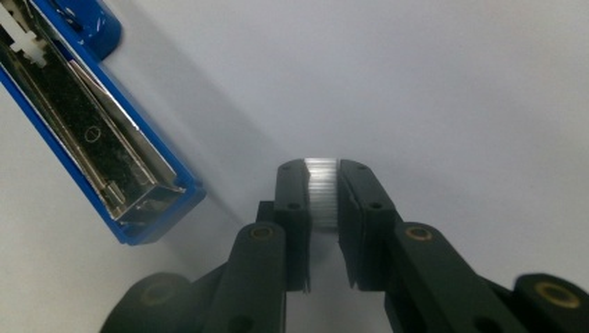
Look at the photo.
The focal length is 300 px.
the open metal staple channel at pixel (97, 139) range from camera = 0.083 m
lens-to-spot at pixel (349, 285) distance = 0.108 m
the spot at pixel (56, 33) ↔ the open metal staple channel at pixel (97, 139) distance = 0.041 m
